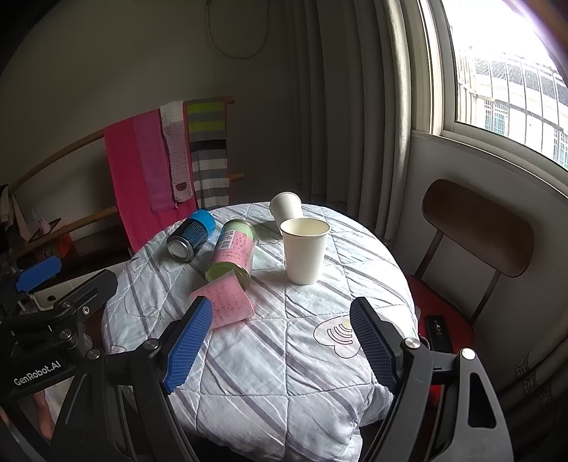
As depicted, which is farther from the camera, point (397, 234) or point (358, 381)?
point (397, 234)

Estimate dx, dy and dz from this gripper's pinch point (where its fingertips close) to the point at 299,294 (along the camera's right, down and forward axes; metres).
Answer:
(0.027, 0.039, 0.185)

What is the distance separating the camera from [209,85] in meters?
1.118

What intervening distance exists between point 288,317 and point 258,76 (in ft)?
5.150

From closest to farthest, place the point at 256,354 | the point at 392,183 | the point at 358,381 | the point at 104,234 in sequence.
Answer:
the point at 358,381 < the point at 256,354 < the point at 392,183 < the point at 104,234

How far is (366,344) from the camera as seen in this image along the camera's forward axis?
0.090 metres

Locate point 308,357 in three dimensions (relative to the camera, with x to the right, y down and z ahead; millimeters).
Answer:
(33, 132, 228)

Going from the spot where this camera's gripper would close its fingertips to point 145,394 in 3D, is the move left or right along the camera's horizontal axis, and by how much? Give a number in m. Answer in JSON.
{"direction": "left", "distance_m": 0.043}

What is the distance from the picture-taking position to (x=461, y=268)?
0.597m

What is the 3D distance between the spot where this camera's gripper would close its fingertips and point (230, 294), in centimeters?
14.1

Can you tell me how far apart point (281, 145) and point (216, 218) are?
46.50 inches

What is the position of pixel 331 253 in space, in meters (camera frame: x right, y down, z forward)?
(0.095, 0.019, 0.397)

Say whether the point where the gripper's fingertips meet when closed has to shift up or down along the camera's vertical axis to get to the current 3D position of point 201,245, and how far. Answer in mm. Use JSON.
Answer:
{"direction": "up", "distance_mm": 32}

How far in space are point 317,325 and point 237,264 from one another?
136 mm

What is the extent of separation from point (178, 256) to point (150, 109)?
1289 mm

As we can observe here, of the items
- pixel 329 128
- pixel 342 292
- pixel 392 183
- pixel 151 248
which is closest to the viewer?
pixel 342 292

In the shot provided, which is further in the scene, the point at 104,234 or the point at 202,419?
the point at 104,234

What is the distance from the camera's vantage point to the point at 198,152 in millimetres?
1049

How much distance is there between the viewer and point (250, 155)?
147.3cm

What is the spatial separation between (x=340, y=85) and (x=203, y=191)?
0.917m

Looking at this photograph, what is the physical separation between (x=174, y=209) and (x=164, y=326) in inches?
39.41

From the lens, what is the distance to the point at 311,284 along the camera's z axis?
333mm

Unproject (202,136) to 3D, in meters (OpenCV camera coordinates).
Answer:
(-0.415, -0.571, 1.022)

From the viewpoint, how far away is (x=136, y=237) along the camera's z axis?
1.084 m

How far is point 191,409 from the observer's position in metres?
0.173

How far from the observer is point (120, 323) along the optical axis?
0.265 metres

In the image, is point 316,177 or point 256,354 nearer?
point 256,354
